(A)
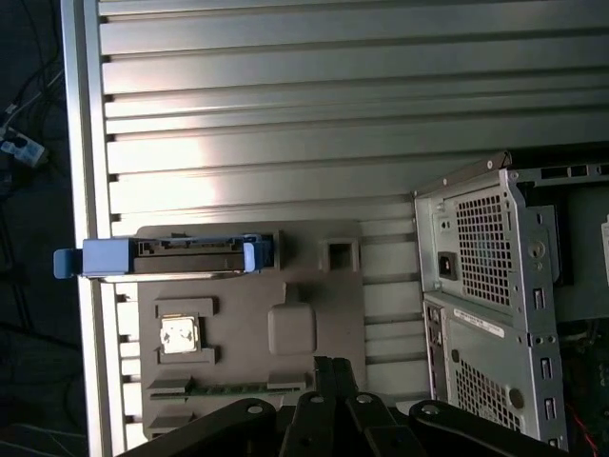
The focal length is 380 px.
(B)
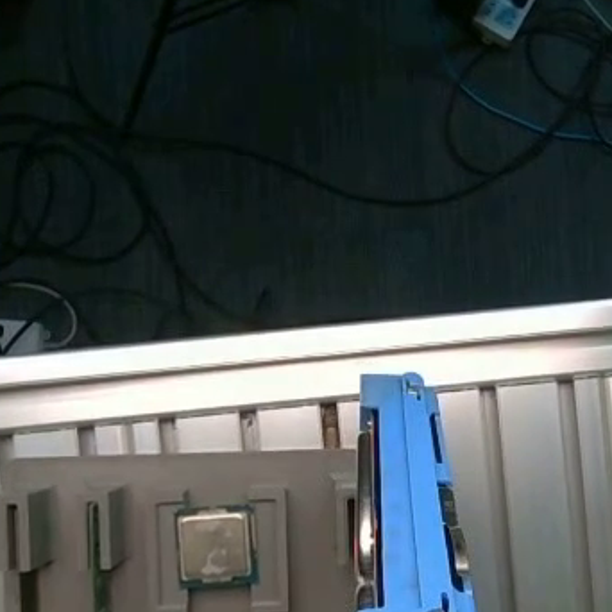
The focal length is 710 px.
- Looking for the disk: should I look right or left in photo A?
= left
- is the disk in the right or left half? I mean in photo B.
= right
